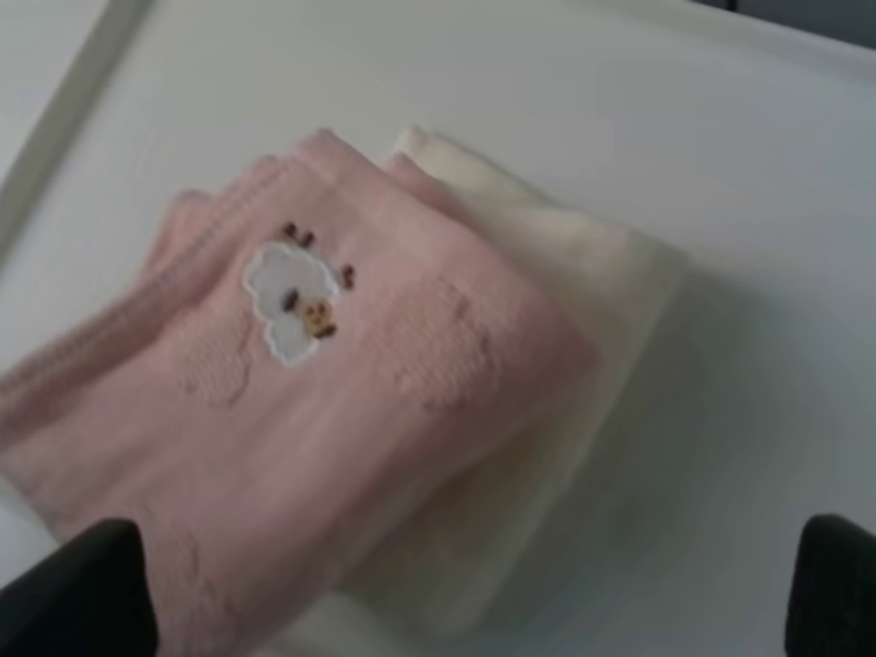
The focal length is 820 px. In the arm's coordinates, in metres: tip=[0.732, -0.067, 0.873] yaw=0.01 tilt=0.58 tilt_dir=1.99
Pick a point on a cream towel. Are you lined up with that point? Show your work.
Cream towel: at (574, 409)
Spot straight below the gripper: (572, 493)
Error right in the image ≈ 0.003 m
Error up in the image ≈ 0.027 m
Image right, in the arm's axes = (cos(yaw), sin(yaw)) = (cos(0.01), sin(0.01)) = (1.000, 0.010)
Image up, in the arm's axes = (-sin(yaw), cos(yaw)) = (-0.010, 1.000)
Move = error right × image right + error up × image up = 0.003 × (1.000, 0.010) + 0.027 × (-0.010, 1.000) = (0.003, 0.027) m
Goal = tip + move = (0.732, -0.067) + (0.003, 0.027) = (0.735, -0.040) m
Distance to move = √(0.003² + 0.027²) = 0.027 m
Lined up (within 0.02 m)? 0.027 ≥ 0.02, so no
